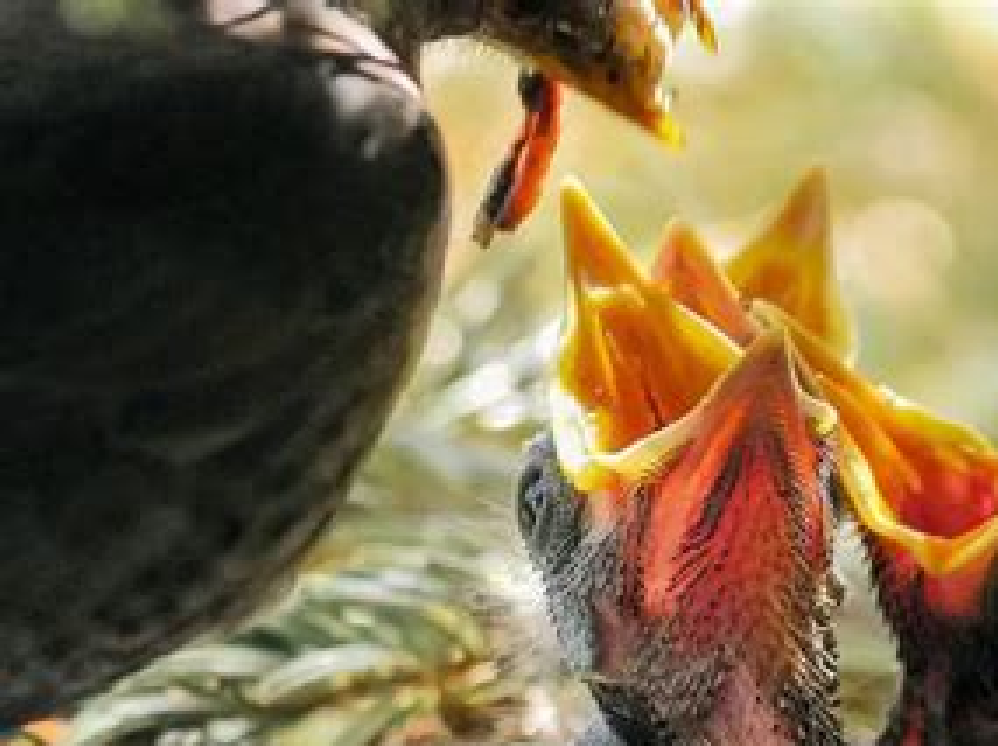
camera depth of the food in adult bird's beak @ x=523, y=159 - 49 cm
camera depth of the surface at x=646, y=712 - 47 cm
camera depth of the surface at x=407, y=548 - 58 cm
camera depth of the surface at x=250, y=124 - 42 cm
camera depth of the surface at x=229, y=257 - 42 cm
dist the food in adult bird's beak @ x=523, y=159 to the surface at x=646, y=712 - 7 cm
